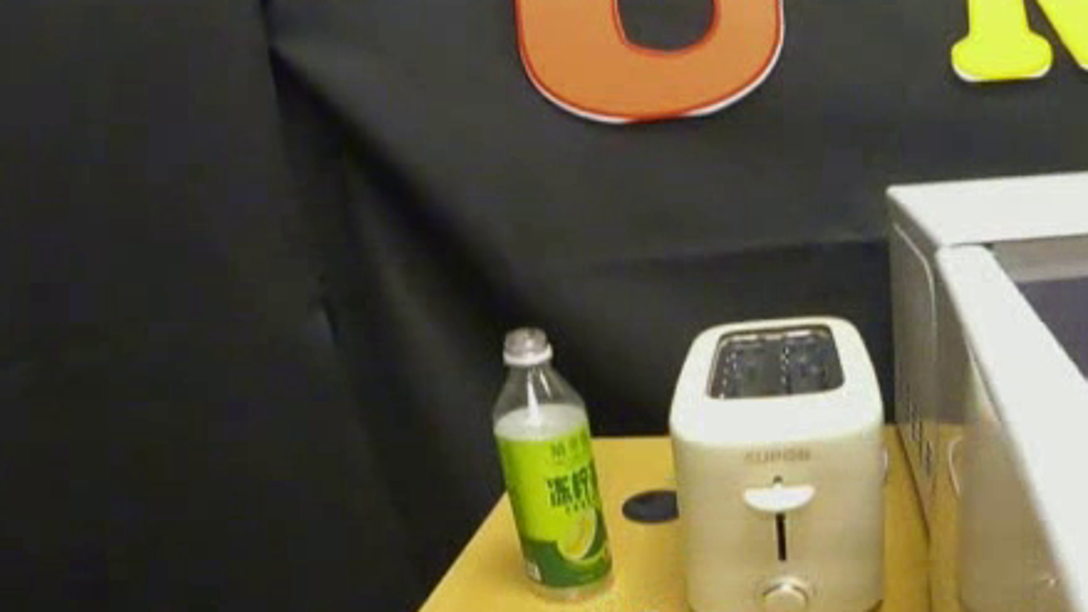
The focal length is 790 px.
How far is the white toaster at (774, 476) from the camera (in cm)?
41.4
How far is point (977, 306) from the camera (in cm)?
29.2
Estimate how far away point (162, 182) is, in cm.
58.9
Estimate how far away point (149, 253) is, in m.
0.579
